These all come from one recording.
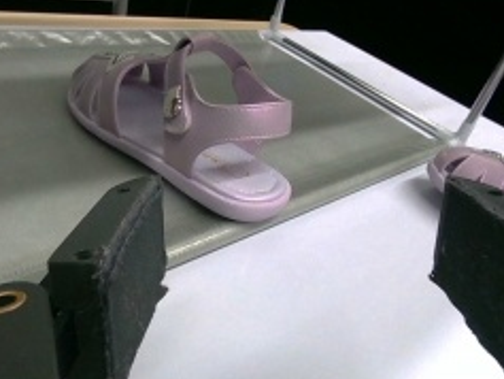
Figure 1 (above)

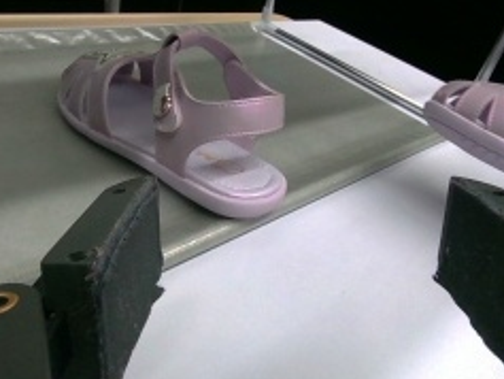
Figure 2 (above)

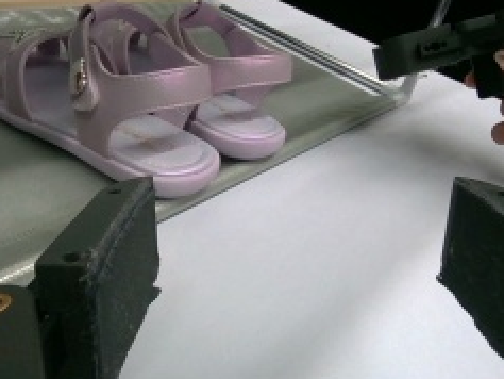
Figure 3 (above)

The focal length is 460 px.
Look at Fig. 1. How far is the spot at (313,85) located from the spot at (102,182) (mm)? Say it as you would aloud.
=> two hundred sixty-nine millimetres
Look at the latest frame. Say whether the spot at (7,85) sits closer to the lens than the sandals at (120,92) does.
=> no
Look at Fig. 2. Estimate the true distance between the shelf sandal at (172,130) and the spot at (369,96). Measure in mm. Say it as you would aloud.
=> two hundred seventy-one millimetres
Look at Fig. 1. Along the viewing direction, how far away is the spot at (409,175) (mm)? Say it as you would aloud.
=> three hundred sixty-two millimetres
